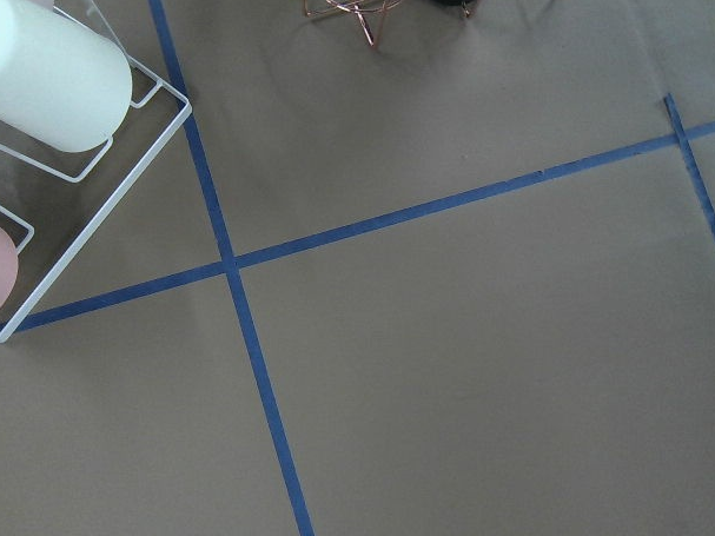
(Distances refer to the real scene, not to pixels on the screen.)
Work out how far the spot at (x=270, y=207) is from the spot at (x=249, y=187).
2.3 cm
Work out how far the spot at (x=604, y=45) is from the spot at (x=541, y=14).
6.3 cm
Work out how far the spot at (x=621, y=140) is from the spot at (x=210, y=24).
36.0 cm
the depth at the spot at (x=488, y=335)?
43.9 cm
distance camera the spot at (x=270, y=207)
43.4 cm
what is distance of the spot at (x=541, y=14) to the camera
47.6 cm
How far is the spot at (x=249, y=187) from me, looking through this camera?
43.4 cm
